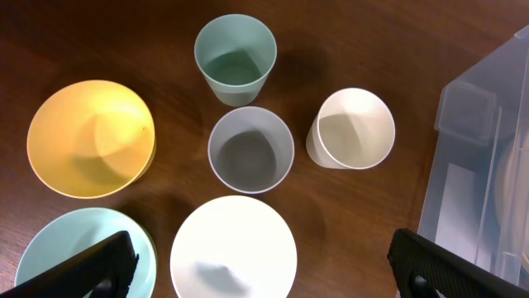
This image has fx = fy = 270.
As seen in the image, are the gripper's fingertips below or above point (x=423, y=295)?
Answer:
Above.
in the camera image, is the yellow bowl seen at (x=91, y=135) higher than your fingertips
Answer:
Yes.
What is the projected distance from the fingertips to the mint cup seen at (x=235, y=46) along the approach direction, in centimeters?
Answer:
24.9 centimeters.
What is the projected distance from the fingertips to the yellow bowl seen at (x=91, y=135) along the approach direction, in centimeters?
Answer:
20.8 centimeters.
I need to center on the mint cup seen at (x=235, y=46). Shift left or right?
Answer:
Left.
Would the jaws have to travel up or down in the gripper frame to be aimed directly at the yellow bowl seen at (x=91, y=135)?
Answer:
Down.
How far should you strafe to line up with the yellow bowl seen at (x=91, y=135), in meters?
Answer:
0.198 meters to the left.
